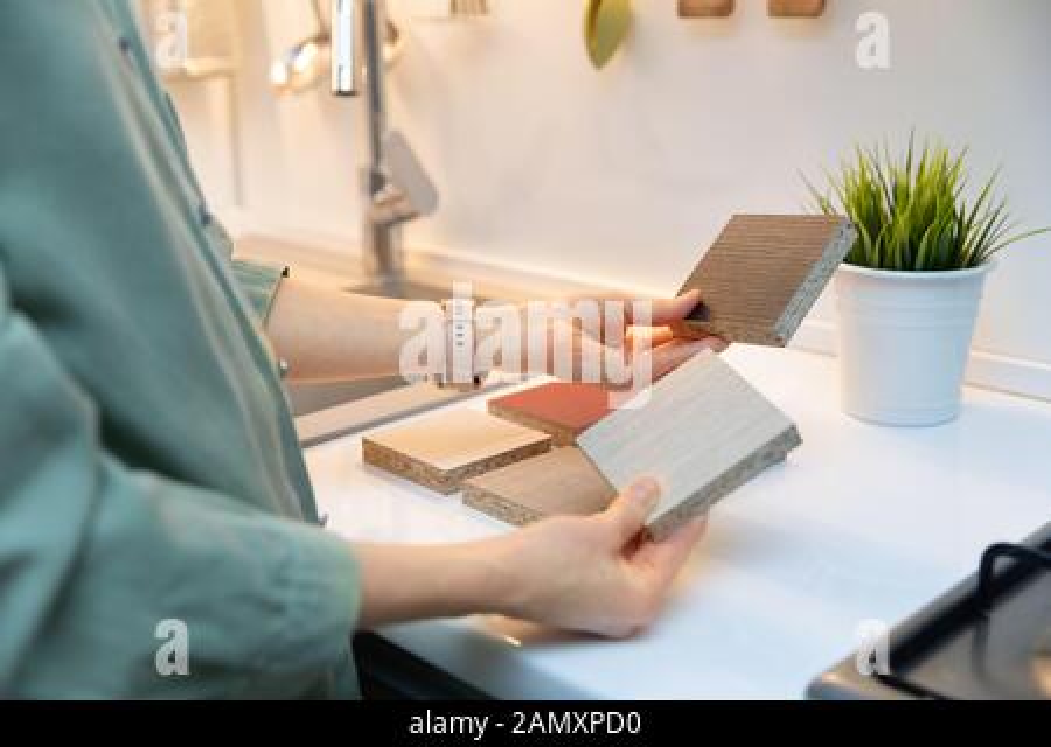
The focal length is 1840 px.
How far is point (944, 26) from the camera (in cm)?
130.8
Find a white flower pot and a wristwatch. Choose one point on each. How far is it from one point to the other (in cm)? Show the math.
White flower pot: at (905, 341), depth: about 123.9 cm
Wristwatch: at (458, 346), depth: about 123.7 cm
Gap in the image plane: about 30.0 cm
Depth gap = 123.9 - 123.7 = 0.2 cm
Straight-line distance = sqrt(gap in the image plane^2 + depth gap^2) = sqrt(30.0^2 + 0.2^2) = 30.0 cm
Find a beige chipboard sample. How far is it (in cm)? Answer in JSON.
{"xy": [692, 440], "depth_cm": 106.7}
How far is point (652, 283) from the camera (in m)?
1.555
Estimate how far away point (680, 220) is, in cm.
151.4
